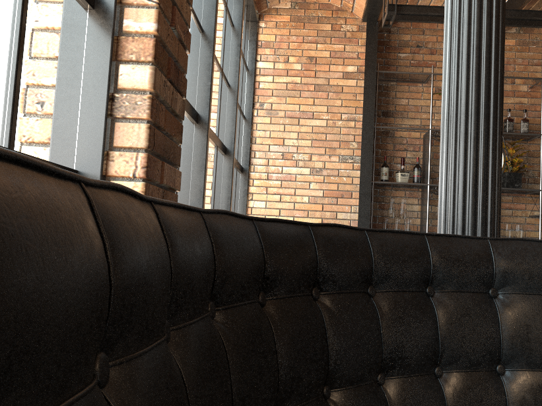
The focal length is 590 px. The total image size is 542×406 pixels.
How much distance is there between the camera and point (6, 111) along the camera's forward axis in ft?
4.42

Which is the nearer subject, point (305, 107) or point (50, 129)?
point (50, 129)

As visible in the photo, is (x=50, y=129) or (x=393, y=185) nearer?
(x=50, y=129)

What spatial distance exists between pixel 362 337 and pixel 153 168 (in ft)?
3.18

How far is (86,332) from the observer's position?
1.10 feet

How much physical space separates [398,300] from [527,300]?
36 cm

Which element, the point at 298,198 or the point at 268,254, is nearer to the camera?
the point at 268,254

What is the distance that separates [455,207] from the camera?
1.87 m

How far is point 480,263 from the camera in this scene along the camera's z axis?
4.46 feet

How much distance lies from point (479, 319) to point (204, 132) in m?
2.42

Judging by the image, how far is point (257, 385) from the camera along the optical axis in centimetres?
81

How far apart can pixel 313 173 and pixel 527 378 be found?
465cm

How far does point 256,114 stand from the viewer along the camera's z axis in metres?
5.99

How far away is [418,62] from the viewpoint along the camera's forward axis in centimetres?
632

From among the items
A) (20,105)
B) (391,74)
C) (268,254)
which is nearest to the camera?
(268,254)

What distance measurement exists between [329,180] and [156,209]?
17.6ft

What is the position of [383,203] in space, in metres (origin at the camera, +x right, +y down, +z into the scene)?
(1.21, 0.01, 6.25)

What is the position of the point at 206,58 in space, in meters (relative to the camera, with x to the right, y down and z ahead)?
(-0.39, -0.87, 3.51)

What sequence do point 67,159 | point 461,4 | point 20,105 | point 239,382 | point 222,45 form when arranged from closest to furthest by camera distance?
point 239,382 → point 20,105 → point 67,159 → point 461,4 → point 222,45

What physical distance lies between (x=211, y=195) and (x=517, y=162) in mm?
3389

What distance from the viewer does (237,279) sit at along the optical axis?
817mm

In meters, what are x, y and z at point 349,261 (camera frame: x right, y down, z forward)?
(0.15, 0.12, 1.15)

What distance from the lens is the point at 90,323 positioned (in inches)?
13.5
